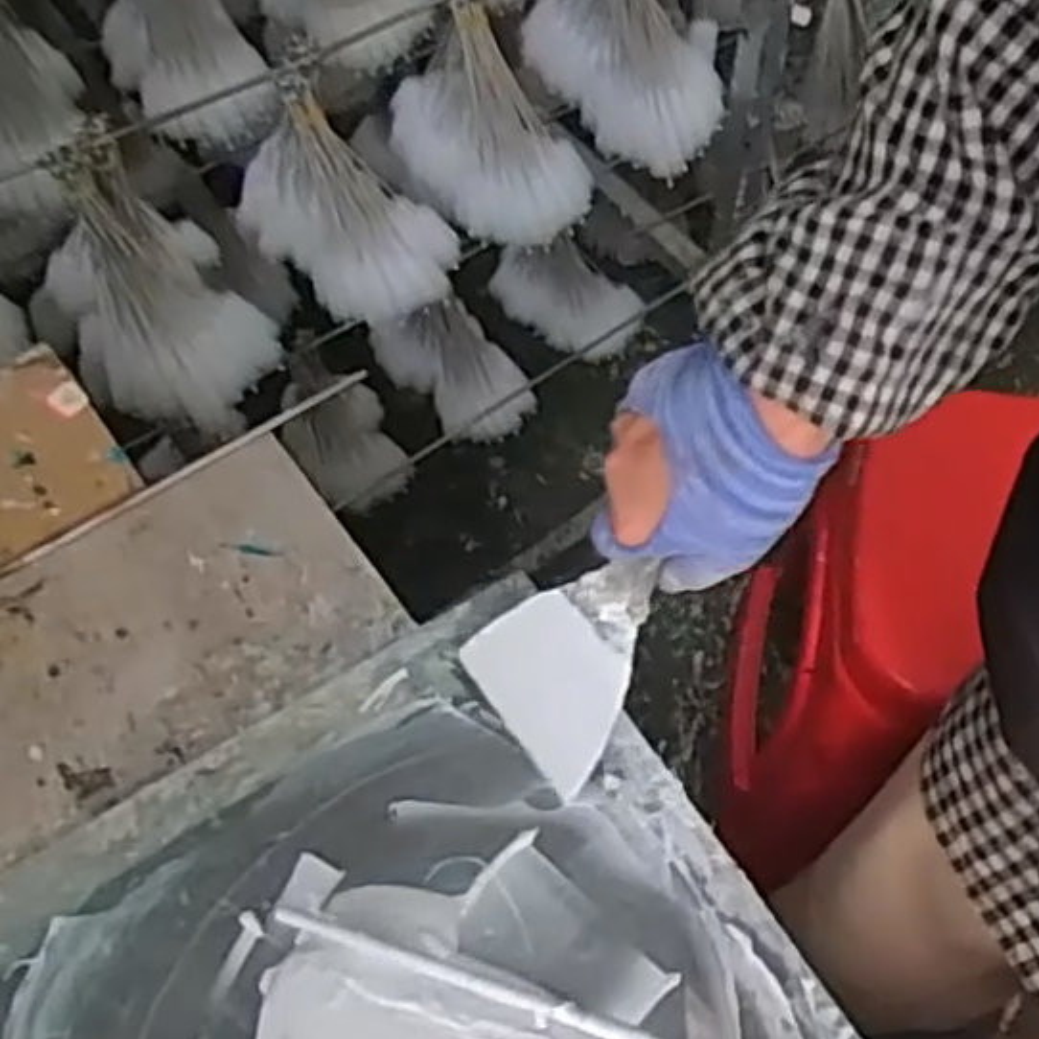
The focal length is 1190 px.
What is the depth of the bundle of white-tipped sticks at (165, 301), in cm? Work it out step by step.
Endpoints: (59, 164), (257, 384)
Physical size: about 20.5 cm
Size in pixels = sqrt((257 - 59)^2 + (384 - 164)^2) = 296 px
Distance from the camera = focal length * physical size / size in pixels = 1190 * 20.5 / 296 = 82.4 cm
